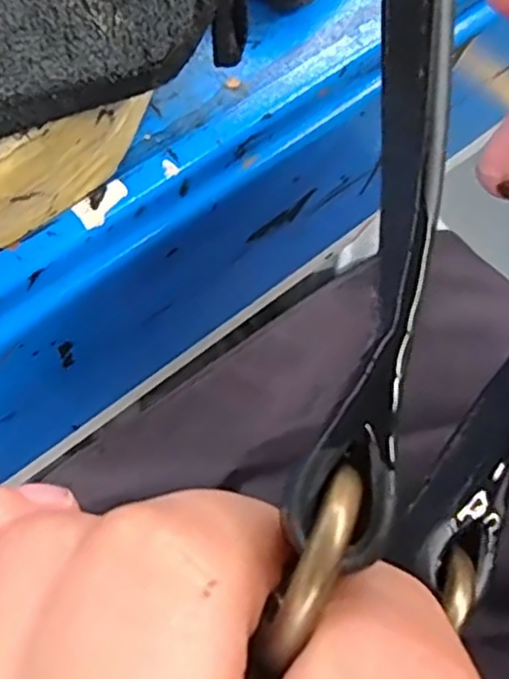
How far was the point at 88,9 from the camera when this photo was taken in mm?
133

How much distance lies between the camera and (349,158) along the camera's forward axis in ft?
0.857

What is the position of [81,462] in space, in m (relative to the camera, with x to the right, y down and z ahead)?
(-0.107, 0.074, 0.424)

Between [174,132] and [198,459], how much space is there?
294mm

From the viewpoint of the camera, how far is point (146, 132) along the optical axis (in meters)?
0.199

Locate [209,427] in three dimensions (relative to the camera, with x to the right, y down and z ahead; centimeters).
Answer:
(-3.1, 5.5, 45.6)

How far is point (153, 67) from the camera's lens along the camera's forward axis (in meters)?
0.145

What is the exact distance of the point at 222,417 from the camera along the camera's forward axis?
45.6 cm

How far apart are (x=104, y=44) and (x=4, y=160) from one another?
0.032 metres

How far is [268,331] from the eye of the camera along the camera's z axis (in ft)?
1.504

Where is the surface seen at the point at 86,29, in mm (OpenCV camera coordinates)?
(-35, -64, 133)

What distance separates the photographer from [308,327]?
1.536ft

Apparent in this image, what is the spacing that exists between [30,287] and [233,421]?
0.299 m

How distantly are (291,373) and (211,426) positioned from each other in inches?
2.47

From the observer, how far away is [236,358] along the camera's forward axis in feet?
1.475
